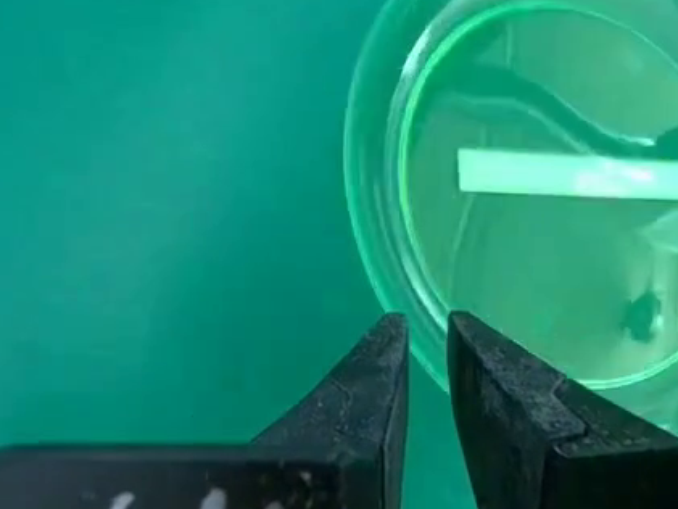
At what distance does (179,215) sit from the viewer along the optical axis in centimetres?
12.3

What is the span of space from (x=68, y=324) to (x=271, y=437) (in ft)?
0.244

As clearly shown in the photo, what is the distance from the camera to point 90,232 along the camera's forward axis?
4.67 inches

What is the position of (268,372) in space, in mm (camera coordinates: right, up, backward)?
(-16, -28, -124)

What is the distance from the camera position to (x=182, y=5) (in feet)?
0.422

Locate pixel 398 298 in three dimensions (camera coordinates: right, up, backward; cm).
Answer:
(1.6, -1.1, -13.4)

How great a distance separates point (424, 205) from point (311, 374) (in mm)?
53

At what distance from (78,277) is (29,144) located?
31 mm

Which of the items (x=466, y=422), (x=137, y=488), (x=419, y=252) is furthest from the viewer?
(x=419, y=252)

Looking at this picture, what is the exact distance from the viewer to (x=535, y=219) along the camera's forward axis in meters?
0.146

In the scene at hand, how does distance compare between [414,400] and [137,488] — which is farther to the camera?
[414,400]

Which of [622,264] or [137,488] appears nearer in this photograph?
[137,488]

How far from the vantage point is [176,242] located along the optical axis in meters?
0.122

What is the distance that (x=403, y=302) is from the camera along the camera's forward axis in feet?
0.441

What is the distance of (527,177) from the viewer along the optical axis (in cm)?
14.6

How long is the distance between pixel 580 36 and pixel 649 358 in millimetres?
101

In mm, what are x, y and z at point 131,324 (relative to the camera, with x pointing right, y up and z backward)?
(-45, -15, -118)

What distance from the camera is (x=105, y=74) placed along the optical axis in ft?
0.404

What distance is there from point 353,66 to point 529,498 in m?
0.110

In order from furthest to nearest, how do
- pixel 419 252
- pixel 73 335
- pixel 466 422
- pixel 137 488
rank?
pixel 419 252, pixel 73 335, pixel 466 422, pixel 137 488

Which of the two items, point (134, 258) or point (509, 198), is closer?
point (134, 258)

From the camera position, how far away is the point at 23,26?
120mm

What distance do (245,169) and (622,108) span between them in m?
0.117
